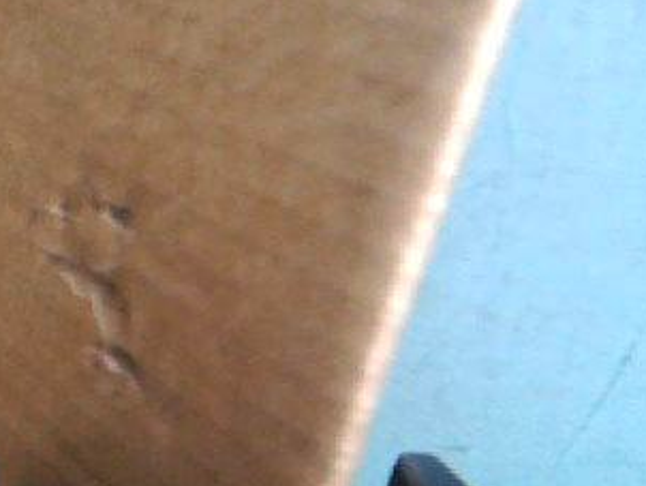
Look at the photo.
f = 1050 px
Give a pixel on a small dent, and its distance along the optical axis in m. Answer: (90,277), 0.114 metres
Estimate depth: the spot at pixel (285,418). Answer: I'd estimate 0.091 metres.
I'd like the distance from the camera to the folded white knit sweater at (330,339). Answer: I can't spot any folded white knit sweater.
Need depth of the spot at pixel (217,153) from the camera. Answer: 0.100 metres, roughly.
